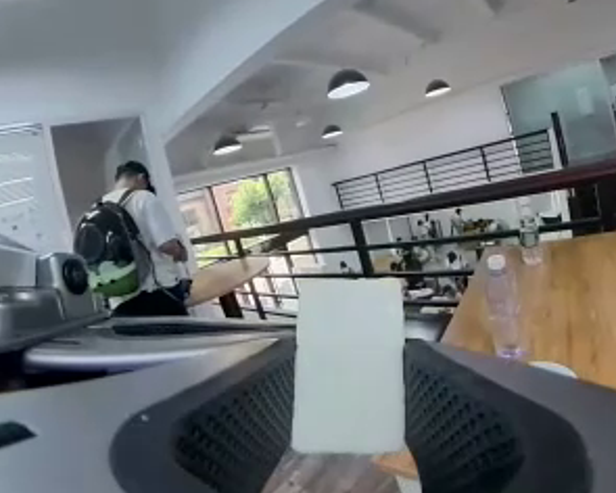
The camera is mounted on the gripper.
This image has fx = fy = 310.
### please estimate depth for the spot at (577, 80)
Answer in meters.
4.017

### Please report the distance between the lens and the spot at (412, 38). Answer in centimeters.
465.5

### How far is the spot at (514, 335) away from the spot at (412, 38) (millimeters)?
5817

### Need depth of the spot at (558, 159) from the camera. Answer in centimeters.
410.6

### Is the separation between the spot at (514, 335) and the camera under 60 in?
Yes.

